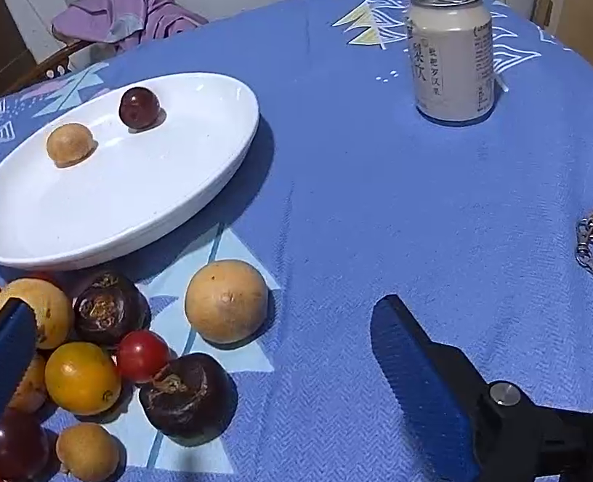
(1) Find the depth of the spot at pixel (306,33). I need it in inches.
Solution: approx. 19 inches
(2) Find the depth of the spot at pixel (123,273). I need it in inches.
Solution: approx. 11 inches
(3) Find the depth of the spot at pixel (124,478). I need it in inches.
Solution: approx. 7 inches
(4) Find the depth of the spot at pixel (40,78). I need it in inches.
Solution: approx. 43 inches
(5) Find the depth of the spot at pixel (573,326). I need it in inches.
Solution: approx. 7 inches
